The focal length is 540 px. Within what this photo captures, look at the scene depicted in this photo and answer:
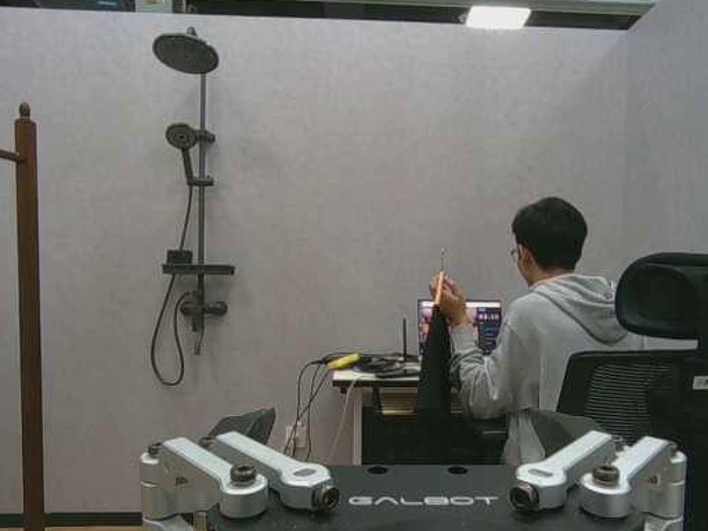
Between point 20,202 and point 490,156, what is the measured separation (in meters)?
1.75

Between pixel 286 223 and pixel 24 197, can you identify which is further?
pixel 286 223

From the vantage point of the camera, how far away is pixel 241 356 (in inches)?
92.58

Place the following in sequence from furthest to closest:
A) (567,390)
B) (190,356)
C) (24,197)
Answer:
(190,356) → (24,197) → (567,390)

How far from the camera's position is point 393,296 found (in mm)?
2354

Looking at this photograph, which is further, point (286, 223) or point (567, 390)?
point (286, 223)

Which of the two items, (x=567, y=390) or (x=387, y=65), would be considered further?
(x=387, y=65)

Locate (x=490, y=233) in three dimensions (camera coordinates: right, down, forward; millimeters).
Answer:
(595, -140, 2356)

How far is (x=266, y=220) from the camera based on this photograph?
2.37 metres

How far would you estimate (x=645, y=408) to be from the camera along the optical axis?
3.449 feet

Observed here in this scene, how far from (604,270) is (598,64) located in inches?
35.50

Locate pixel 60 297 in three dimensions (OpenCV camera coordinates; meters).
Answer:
(-1.250, 0.141, 2.363)

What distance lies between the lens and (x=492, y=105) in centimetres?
236.9

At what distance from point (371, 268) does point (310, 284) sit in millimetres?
270

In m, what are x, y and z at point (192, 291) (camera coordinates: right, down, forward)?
(-0.682, 0.111, 2.345)

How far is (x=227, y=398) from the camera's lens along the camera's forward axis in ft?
7.70

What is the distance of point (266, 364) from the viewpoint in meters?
2.35

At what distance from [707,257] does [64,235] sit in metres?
2.35

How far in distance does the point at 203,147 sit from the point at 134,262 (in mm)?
571

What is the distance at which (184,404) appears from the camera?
7.700 feet

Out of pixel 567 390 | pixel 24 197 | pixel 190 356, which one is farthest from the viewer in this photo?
pixel 190 356

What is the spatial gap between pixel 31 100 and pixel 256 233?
1101mm

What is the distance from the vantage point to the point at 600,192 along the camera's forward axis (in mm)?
2355
